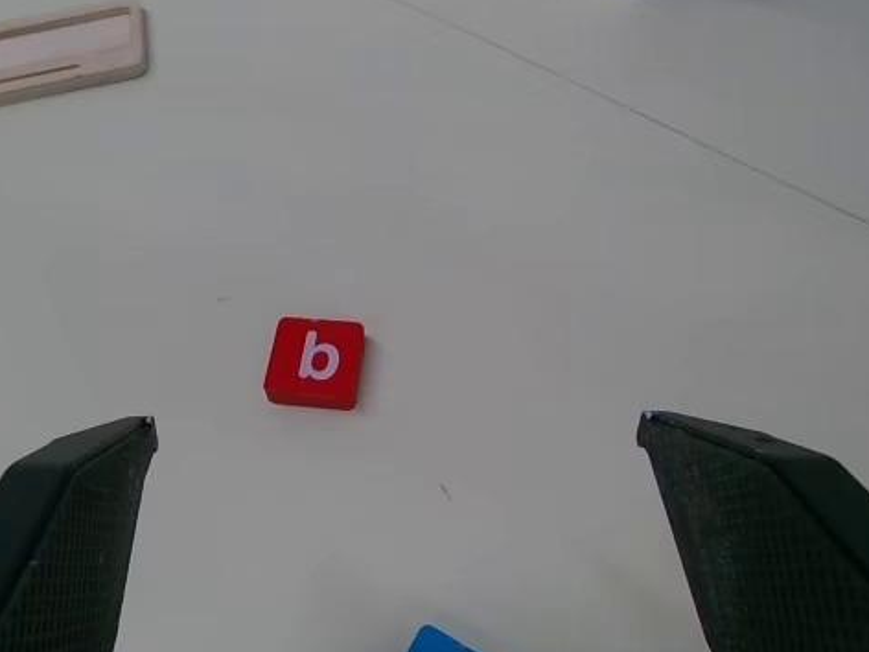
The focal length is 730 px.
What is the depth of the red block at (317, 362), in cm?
25.7
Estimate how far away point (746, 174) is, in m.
0.294
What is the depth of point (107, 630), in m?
0.082
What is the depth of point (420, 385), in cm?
25.7
